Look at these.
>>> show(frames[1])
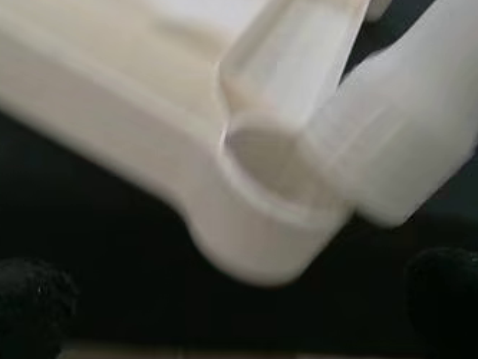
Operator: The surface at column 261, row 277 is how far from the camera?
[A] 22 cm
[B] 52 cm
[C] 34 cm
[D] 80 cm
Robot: A
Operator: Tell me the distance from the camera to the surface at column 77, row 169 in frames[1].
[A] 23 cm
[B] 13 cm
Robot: A
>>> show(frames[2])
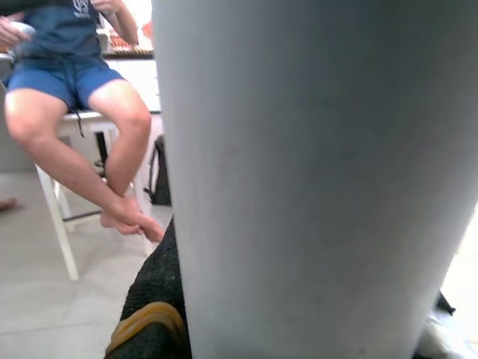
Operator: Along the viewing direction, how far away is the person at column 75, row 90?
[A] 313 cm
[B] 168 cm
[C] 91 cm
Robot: C
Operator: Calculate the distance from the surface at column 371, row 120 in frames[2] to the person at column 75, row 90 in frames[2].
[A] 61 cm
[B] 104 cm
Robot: B
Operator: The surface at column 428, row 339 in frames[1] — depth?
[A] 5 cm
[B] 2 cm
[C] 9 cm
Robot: C
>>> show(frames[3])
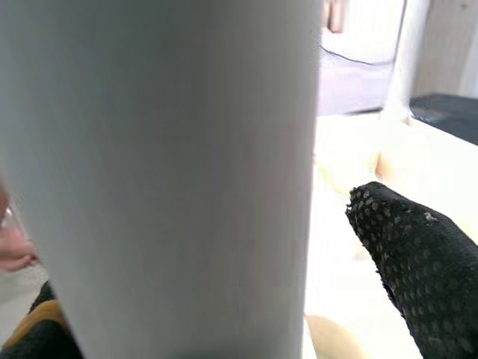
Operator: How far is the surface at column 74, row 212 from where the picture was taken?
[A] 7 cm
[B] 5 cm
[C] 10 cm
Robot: B
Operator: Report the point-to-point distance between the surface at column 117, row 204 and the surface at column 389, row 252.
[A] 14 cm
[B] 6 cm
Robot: B
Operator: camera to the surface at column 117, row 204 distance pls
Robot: 4 cm
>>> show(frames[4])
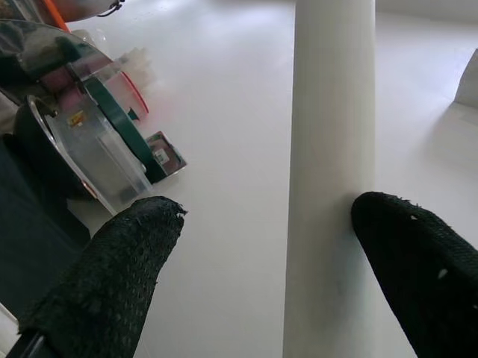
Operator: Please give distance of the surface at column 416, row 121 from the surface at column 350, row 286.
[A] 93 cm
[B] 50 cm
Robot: A
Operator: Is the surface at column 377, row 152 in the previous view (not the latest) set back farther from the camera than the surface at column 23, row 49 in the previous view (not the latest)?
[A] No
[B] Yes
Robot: B
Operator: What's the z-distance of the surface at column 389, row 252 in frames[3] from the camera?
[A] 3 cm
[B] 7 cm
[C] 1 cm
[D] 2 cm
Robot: B
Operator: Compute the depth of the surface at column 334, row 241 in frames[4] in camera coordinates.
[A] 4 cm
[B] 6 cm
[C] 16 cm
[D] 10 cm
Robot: D
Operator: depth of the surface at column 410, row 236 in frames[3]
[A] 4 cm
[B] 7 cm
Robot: B
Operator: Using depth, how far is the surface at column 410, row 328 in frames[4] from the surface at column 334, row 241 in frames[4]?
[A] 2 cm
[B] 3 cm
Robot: B
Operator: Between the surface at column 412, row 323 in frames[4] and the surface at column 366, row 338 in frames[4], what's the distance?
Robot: 3 cm
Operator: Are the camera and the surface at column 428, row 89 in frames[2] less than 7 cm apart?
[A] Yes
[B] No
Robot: A
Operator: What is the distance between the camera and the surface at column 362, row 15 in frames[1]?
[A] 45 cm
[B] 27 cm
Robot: A
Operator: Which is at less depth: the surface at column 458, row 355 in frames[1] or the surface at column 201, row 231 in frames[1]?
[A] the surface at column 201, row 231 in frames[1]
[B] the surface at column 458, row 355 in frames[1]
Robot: B
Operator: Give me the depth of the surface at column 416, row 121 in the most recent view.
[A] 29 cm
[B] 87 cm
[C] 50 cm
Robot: B
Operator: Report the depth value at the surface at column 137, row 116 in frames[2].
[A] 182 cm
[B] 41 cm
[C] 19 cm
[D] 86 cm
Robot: D
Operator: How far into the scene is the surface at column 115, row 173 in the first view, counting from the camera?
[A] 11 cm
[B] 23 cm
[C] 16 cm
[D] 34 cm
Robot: B
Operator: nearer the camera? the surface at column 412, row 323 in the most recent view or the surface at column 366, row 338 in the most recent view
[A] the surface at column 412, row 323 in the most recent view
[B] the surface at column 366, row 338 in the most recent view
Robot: A
